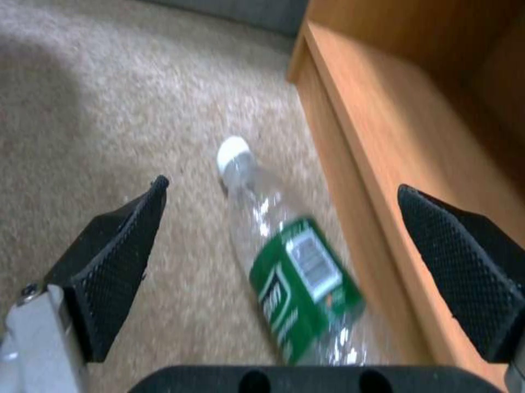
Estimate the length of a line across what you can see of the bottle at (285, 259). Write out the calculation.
Real size ~ 5.5 cm
Endpoints: (248, 277), (326, 240)
Size in the image = sqrt((326 - 248)**2 + (277 - 240)**2) = 86 px
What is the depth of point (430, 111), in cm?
32.7
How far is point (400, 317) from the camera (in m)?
0.197
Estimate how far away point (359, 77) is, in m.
0.309
